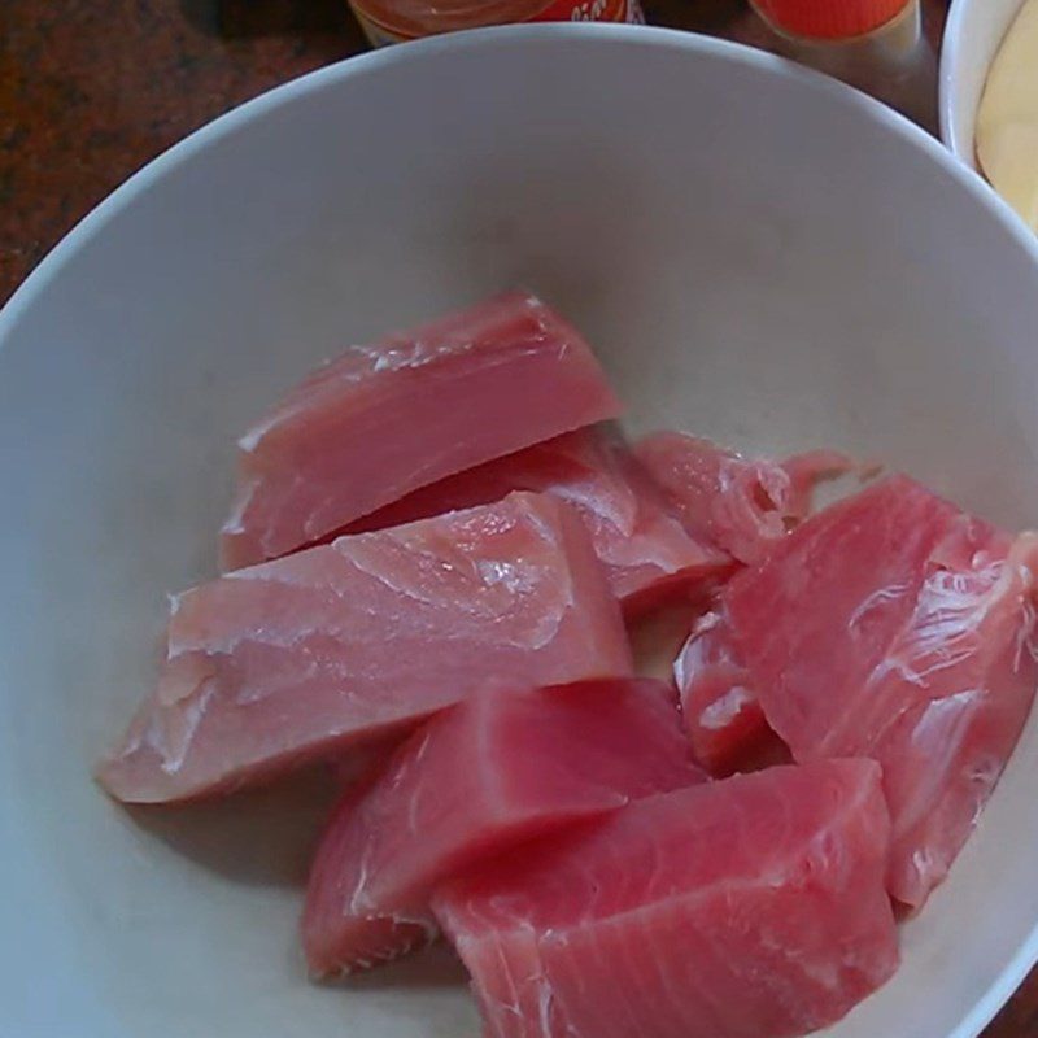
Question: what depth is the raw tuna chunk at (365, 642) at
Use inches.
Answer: 17.7

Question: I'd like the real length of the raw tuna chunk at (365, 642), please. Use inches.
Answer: 3.7

